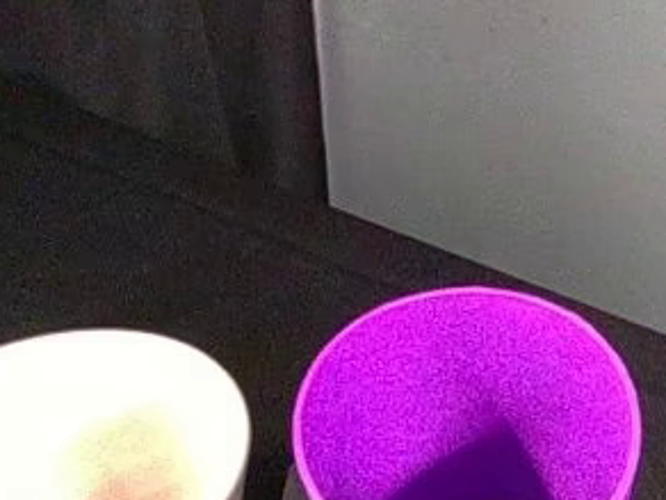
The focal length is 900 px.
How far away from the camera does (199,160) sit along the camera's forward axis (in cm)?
64.4

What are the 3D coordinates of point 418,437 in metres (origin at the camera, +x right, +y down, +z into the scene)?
(0.016, 0.034, 0.169)

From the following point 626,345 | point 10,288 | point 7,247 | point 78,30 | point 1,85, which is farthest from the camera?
point 78,30

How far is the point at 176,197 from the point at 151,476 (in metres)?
0.277

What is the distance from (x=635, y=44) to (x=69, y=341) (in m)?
0.524

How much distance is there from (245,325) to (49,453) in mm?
141

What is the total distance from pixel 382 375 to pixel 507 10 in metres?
0.657

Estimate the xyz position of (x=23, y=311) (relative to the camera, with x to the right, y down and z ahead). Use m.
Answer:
(-0.167, 0.032, 0.509)

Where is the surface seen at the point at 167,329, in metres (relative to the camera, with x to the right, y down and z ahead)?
(-0.085, 0.040, 0.480)

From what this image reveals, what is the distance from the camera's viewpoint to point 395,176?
943 mm

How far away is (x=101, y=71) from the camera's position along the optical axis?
2.936 ft

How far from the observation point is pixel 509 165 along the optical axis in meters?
0.832

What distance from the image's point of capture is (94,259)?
0.545m

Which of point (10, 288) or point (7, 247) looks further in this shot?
point (7, 247)

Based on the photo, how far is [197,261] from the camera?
1.741 ft

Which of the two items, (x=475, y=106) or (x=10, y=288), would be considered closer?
(x=10, y=288)

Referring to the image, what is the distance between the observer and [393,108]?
90.3 centimetres

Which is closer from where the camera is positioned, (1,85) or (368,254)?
(368,254)

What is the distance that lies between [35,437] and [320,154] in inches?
25.60

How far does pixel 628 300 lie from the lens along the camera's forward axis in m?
0.808

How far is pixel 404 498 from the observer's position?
0.567 ft

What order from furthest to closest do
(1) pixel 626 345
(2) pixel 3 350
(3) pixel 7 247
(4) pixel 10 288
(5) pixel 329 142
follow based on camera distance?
(5) pixel 329 142 > (3) pixel 7 247 > (4) pixel 10 288 > (1) pixel 626 345 > (2) pixel 3 350

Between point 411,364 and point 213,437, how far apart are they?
7.08 inches
